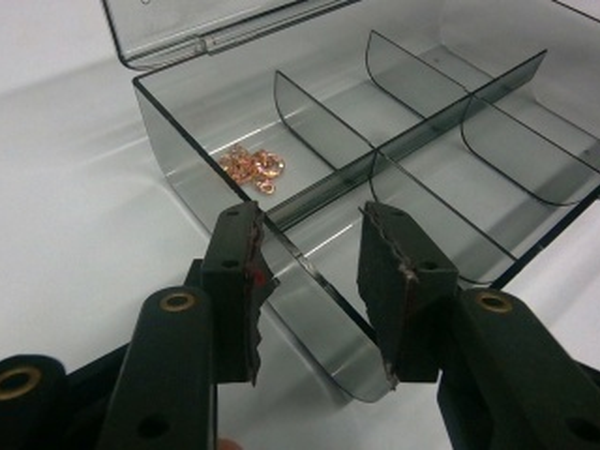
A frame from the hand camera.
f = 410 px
Operator: From this vantage point, how far off is the spot at pixel <460, 147>?
(A) 0.492m (B) 0.306m (C) 0.190m (D) 0.792m
Robot: (C) 0.190m
Operator: Estimate how far from the lens the spot at pixel <207, 201> is.
(A) 0.132m (B) 0.269m
Robot: (A) 0.132m
Operator: 0.12m: is the spot at pixel <255, 233> farther than that from the camera?
(A) Yes (B) No
Robot: (B) No
Operator: Out of the spot at pixel <66, 321> and the spot at pixel <482, 130>, which one is the farther away?
(A) the spot at pixel <66, 321> (B) the spot at pixel <482, 130>
Robot: (B) the spot at pixel <482, 130>
Operator: What depth does the camera see the spot at pixel <287, 203> at?
(A) 0.132m (B) 0.266m (C) 0.538m
Robot: (A) 0.132m
Operator: Estimate the true distance between the spot at pixel <66, 321> and the spot at pixel <287, 203>.
(A) 0.185m (B) 0.082m (C) 0.124m (D) 0.055m
Robot: (B) 0.082m
Operator: Tell me the distance between the spot at pixel <255, 233> and the spot at pixel <207, 201>.
(A) 0.054m (B) 0.028m (C) 0.202m (D) 0.104m
Robot: (A) 0.054m
